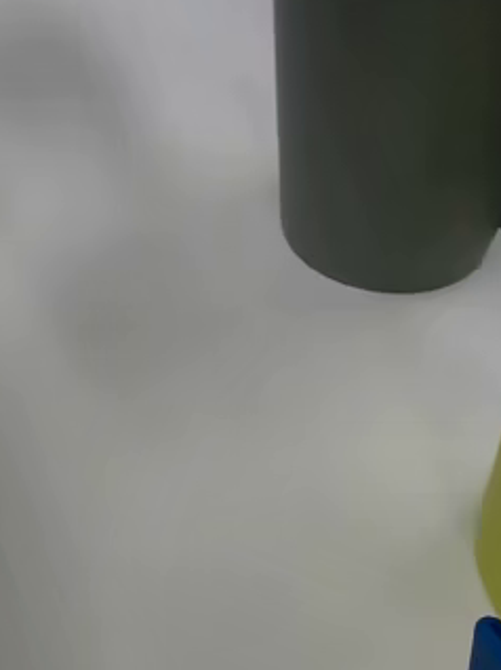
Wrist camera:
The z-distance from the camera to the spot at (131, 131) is 73.3 cm.
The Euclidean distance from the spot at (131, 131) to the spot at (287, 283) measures 23.0 cm.
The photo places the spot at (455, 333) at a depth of 57.5 cm.
